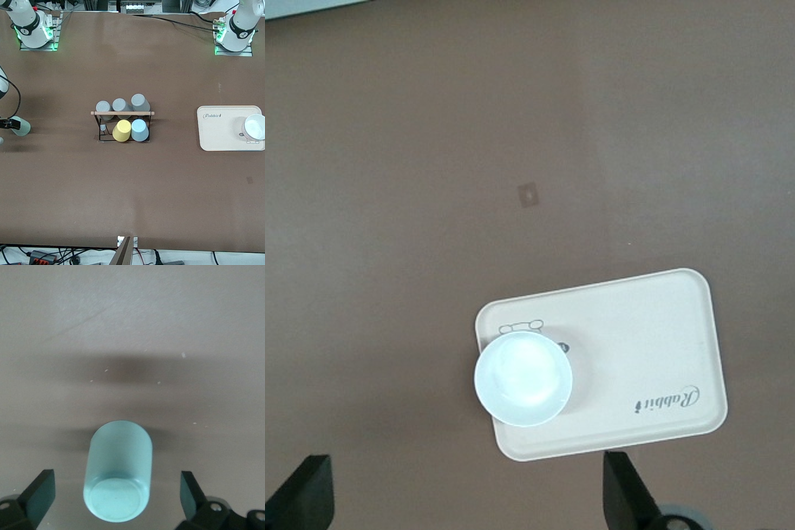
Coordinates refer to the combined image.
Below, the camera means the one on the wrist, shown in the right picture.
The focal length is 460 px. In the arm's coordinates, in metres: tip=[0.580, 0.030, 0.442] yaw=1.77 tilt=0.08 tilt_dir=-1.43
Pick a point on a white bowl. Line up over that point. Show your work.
White bowl: at (525, 378)
Where the gripper would land: (519, 306)
Gap right in the image ≈ 0.006 m
Gap up in the image ≈ -0.092 m
Image right, in the arm's axes = (cos(yaw), sin(yaw)) = (cos(1.77), sin(1.77)) = (-0.198, 0.980)
Image up, in the arm's axes = (-sin(yaw), cos(yaw)) = (-0.980, -0.198)
Move = gap right × image right + gap up × image up = 0.006 × (-0.198, 0.980) + (-0.092) × (-0.980, -0.198) = (0.089, 0.024) m
Target = tip + move = (0.580, 0.030) + (0.089, 0.024) = (0.669, 0.054) m
Length of the move = √(0.089² + 0.024²) = 0.092 m
Lined up before moving (within 0.02 m)? 0.092 ≥ 0.02, so no
